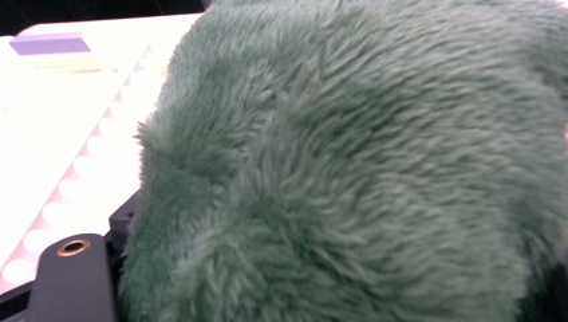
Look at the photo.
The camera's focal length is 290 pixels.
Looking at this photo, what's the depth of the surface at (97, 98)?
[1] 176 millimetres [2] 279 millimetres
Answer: [2] 279 millimetres
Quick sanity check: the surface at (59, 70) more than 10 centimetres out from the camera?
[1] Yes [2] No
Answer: [1] Yes
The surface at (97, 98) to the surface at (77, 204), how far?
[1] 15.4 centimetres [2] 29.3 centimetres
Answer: [1] 15.4 centimetres
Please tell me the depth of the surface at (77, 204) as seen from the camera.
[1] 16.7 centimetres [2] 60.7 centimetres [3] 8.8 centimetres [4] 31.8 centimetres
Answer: [1] 16.7 centimetres
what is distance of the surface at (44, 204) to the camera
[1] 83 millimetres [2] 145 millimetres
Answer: [2] 145 millimetres
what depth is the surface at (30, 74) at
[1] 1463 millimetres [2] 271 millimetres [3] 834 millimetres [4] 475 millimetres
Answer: [2] 271 millimetres
